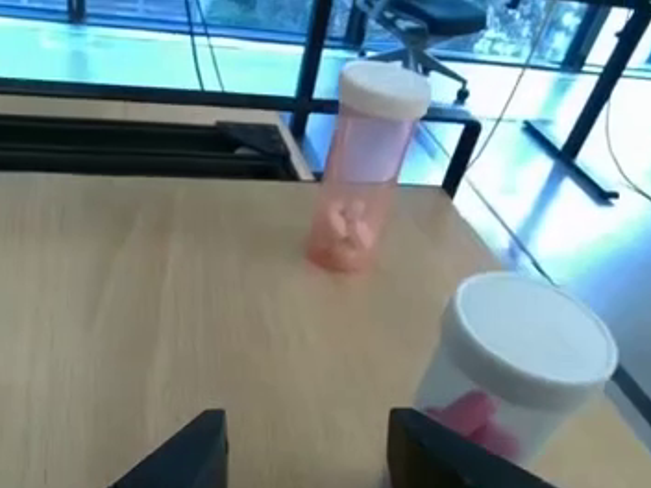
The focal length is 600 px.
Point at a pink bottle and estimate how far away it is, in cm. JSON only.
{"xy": [383, 89], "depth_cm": 16.3}
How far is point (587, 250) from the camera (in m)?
2.220
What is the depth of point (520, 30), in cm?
331.2
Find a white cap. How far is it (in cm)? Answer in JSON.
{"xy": [528, 339], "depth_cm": 9.6}
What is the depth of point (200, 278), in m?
0.186
